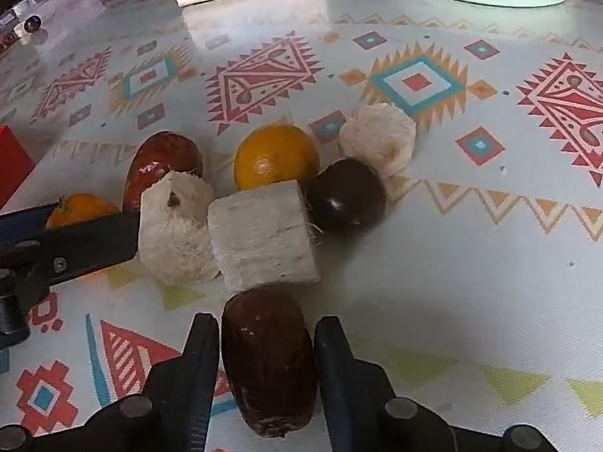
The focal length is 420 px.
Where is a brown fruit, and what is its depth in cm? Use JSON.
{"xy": [270, 368], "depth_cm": 10.1}
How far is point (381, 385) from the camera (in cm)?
8.6
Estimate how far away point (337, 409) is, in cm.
8.2
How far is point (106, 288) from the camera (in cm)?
16.7
